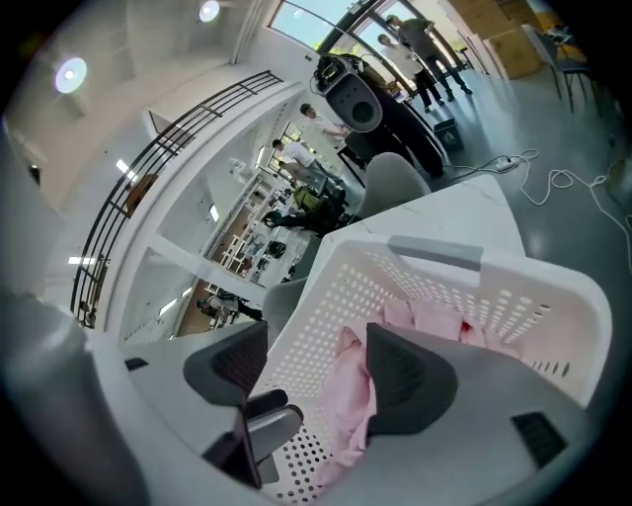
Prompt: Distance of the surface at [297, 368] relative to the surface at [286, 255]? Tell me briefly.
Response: About 2988 millimeters apart.

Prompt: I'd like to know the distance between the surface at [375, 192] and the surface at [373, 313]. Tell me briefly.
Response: Roughly 694 millimeters in a straight line.

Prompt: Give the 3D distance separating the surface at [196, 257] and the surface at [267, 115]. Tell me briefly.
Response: ~3659 millimeters

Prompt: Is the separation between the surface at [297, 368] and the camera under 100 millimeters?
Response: no

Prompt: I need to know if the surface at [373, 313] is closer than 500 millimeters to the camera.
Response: yes

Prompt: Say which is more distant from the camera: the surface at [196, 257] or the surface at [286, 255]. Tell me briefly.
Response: My answer is the surface at [286, 255].

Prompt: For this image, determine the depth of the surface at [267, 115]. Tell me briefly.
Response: Estimated at 2842 millimeters.

